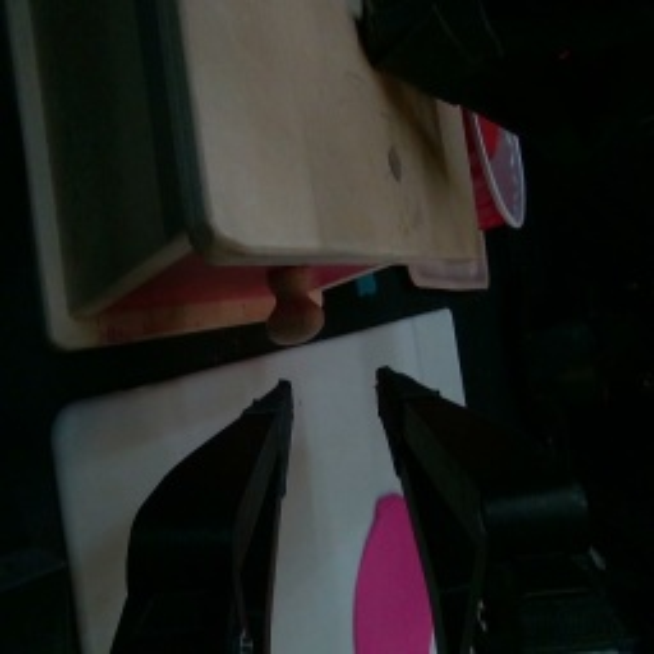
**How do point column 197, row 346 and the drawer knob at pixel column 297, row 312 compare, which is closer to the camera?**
the drawer knob at pixel column 297, row 312

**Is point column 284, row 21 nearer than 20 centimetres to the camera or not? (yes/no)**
yes

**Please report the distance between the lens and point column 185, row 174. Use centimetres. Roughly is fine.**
7 centimetres

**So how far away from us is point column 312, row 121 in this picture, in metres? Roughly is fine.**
0.10 metres

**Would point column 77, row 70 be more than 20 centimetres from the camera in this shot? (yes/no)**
no

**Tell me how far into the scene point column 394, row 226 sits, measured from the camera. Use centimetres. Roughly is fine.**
12 centimetres

